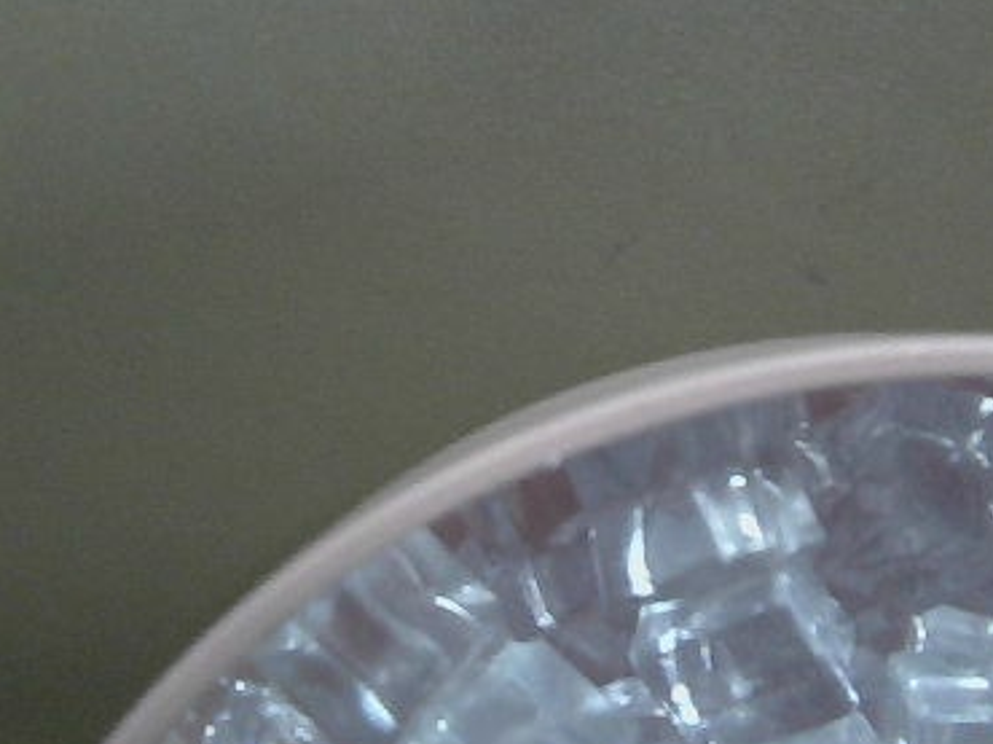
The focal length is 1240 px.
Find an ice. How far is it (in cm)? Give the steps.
Pixel: (744, 662)
Endpoints: (652, 690), (848, 633)
Size in pixels = sqrt((848 - 652)^2 + (690 - 633)^2) = 204 px
True size ≈ 2.8 cm
Distance from the camera = focal length * true size / size in pixels = 1240 * 2.8 / 204 = 17.0 cm
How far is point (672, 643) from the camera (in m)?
0.173
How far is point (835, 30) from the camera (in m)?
0.201
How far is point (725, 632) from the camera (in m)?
0.172
